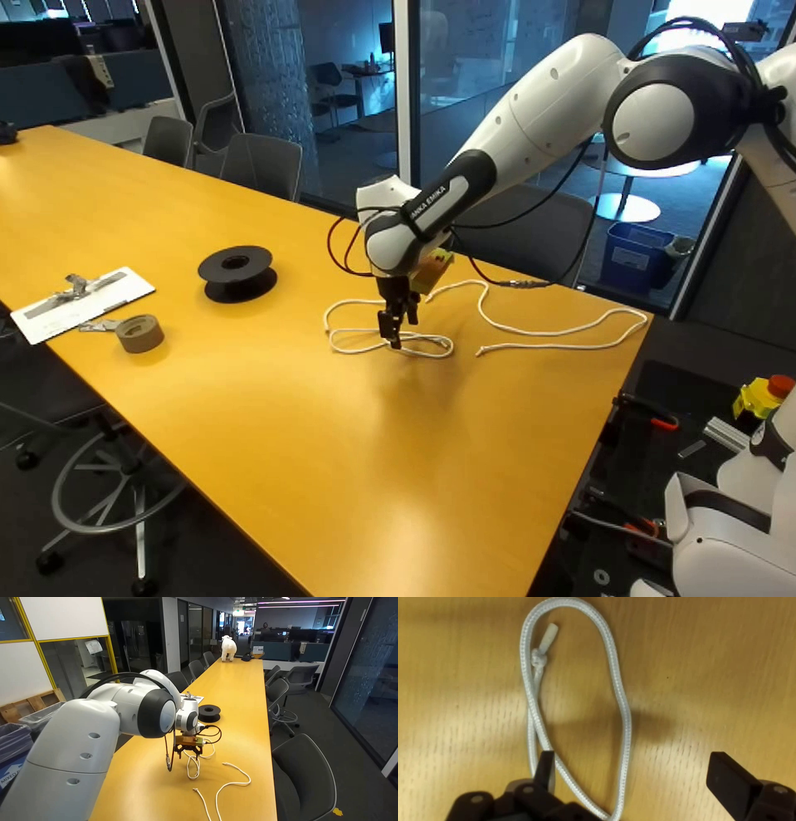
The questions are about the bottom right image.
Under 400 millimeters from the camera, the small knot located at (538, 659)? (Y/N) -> Y
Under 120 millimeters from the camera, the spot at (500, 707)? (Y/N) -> N
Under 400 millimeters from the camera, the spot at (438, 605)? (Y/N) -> Y
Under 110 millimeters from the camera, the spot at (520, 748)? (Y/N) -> N
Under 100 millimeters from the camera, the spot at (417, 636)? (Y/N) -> N
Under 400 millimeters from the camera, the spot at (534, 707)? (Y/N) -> Y
